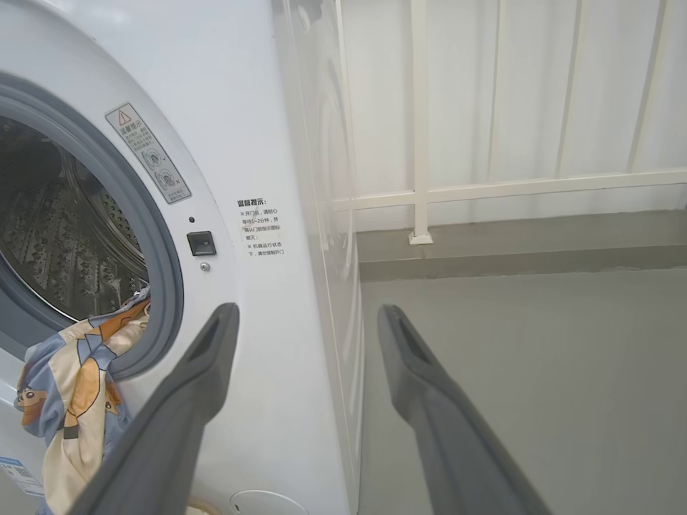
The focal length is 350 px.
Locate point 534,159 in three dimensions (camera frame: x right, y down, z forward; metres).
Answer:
(0.551, -0.284, 1.115)

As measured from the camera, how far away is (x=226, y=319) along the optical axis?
94mm

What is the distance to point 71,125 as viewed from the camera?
0.259 metres

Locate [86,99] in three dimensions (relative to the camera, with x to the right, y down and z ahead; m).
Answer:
(-0.195, -0.122, 0.252)

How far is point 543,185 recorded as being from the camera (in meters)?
1.128

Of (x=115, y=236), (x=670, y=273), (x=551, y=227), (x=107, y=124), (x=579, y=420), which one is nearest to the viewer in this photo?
(x=107, y=124)

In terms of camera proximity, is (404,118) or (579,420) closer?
(579,420)

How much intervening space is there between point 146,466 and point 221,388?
30mm

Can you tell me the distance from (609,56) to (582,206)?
16.56 inches

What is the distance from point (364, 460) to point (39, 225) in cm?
70.5

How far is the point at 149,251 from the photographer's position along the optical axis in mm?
297

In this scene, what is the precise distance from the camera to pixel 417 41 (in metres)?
0.981

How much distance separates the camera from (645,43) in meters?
0.977

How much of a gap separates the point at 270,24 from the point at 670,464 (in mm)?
762

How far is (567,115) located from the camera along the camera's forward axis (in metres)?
1.052

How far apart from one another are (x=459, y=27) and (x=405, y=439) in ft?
3.328

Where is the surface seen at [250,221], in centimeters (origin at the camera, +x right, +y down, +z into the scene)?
(-7.0, -2.7, 26.1)

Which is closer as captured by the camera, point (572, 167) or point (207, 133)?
point (207, 133)

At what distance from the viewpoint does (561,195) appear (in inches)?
47.06

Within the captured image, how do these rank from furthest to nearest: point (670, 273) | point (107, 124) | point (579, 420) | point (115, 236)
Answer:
point (670, 273)
point (115, 236)
point (579, 420)
point (107, 124)

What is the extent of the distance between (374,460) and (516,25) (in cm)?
108.9

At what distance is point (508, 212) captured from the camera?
1.232m

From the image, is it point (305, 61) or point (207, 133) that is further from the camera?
point (305, 61)
